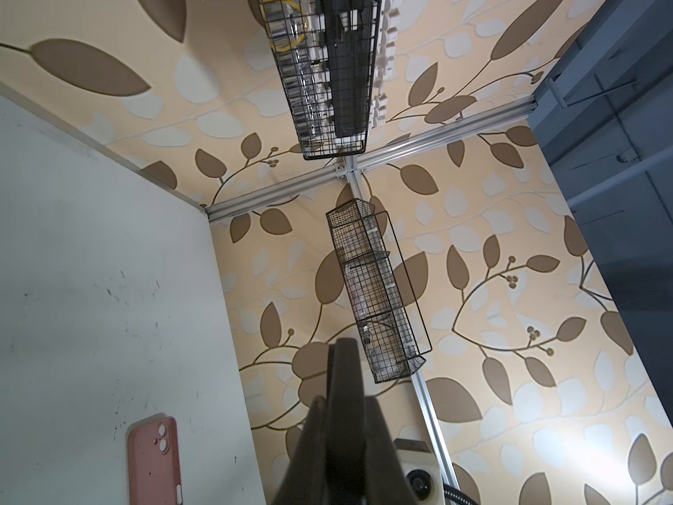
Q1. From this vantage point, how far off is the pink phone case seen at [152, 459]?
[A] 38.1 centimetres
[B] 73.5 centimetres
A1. A

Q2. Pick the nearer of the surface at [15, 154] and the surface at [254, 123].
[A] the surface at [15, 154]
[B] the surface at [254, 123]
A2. A

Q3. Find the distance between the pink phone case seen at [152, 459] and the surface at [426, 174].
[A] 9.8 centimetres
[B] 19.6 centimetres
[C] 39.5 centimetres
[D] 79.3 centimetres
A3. D

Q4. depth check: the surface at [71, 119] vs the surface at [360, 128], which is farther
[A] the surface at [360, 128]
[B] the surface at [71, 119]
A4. B

